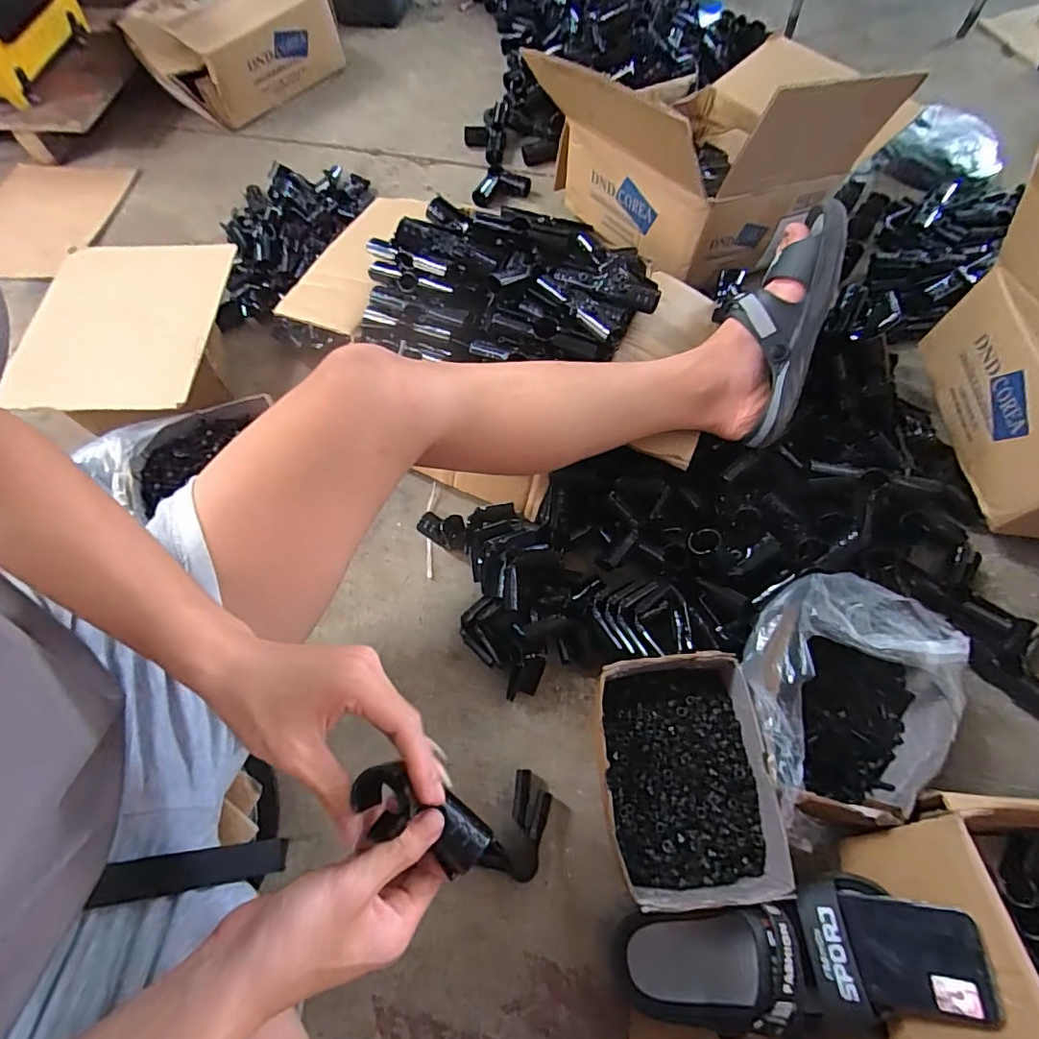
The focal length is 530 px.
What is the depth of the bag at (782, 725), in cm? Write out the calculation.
Edges: (807, 575), (807, 851)
True size ~ 27.7 cm
Apparent size = 851 - 575 = 276 px
Distance = focal length * true size / apparent size = 530 * 27.7 / 276 = 53.2 cm
